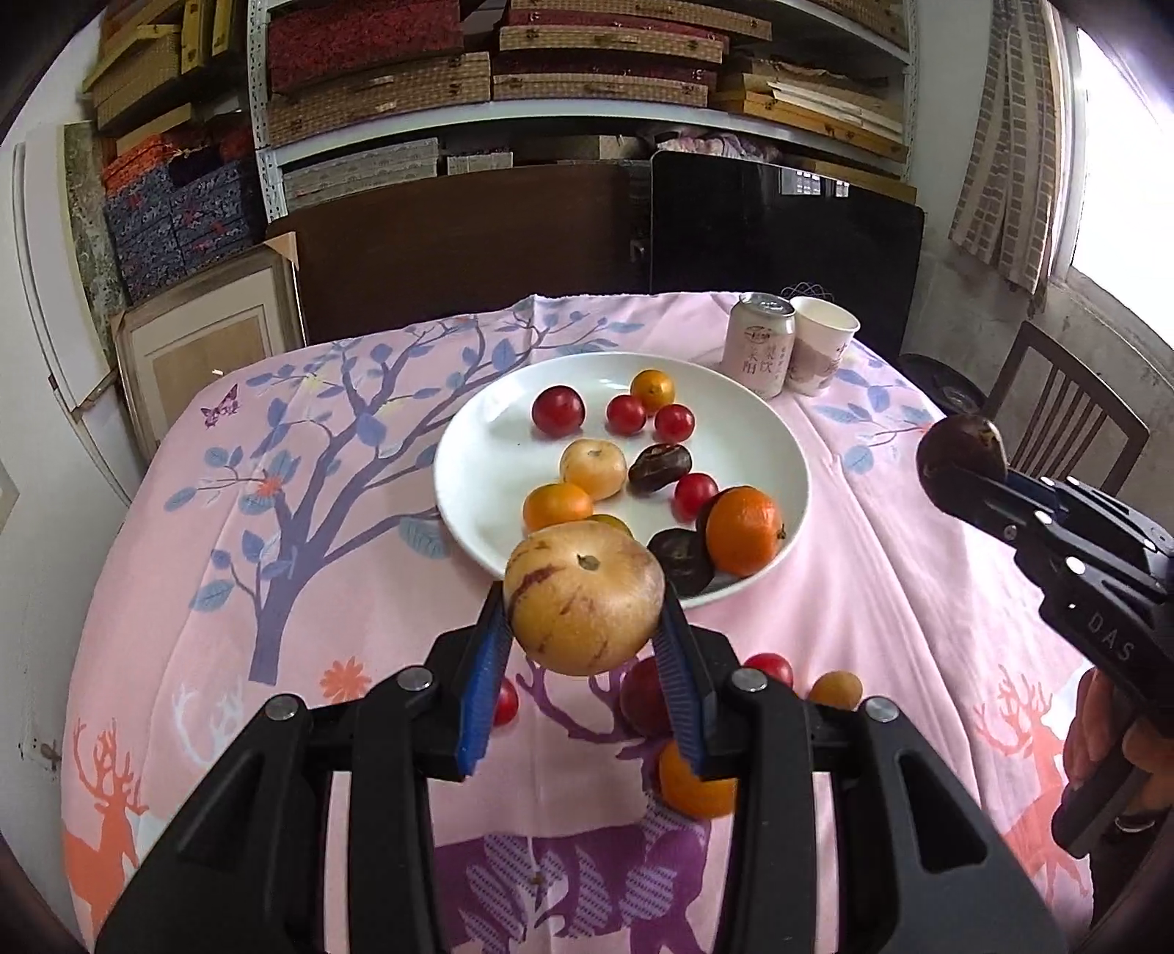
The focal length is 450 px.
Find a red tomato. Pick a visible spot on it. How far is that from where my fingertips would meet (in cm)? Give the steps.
Where the fingertips would meet: at (579, 601), depth ≈ 13.1 cm
Red tomato: at (556, 412), depth ≈ 32.9 cm
Ahead = object depth − fingertip depth = 32.9 − 13.1 = 19.8 cm
Right of the fingertips ≈ -1.7 cm
Down from the fingertips ≈ -8.7 cm
Straight-line distance = √(ahead² + right² + down²) = √(19.8² + (-1.7)² + (-8.7)²) = 21.7 cm
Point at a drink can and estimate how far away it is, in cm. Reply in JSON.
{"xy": [760, 336], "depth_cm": 35.7}
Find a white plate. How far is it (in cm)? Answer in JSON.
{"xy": [491, 455], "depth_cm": 32.9}
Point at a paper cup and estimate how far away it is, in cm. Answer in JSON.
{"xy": [825, 329], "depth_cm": 34.9}
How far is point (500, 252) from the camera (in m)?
0.96
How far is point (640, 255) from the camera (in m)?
1.04
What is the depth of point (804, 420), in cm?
37.7
